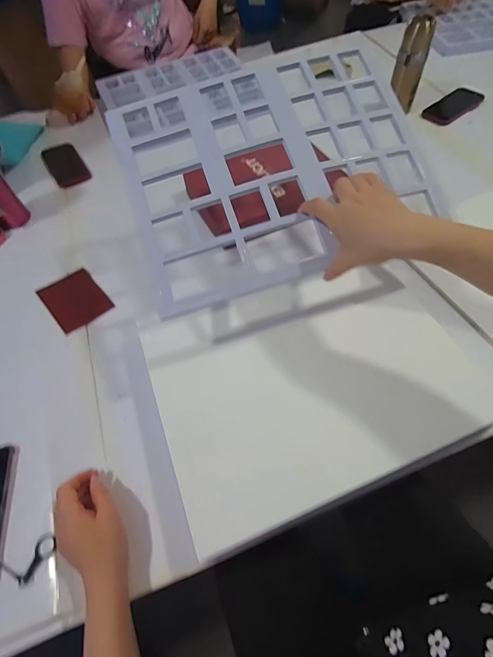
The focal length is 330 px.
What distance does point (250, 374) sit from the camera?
0.45 m

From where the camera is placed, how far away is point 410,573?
0.44m

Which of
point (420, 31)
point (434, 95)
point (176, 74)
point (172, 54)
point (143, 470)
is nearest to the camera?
point (143, 470)

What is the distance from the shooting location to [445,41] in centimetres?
105.0

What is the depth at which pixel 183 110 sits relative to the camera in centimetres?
50.2

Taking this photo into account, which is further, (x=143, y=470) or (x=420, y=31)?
(x=420, y=31)

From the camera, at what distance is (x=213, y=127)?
488mm

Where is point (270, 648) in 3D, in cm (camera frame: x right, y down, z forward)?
(3.0, 40.9, 42.4)

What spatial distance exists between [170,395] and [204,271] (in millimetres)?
297

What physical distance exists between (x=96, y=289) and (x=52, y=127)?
68.4cm

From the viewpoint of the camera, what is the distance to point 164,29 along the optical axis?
3.575 ft

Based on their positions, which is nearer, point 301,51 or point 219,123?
point 219,123

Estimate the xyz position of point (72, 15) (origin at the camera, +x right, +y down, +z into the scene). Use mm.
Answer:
(-551, -993, 1053)

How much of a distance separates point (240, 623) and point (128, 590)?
7.10 inches

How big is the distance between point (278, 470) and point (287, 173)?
1.295 feet

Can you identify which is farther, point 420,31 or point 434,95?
point 434,95

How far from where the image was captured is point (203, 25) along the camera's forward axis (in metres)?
1.19

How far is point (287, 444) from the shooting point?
1.367 ft

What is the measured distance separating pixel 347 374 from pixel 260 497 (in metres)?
0.20

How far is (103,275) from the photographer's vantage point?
0.67 meters

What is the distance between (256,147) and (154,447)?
0.47 m

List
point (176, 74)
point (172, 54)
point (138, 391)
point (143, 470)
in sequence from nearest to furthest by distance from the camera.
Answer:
point (143, 470) → point (138, 391) → point (176, 74) → point (172, 54)

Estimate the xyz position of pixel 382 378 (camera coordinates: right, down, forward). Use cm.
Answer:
(18.8, 6.9, 45.7)
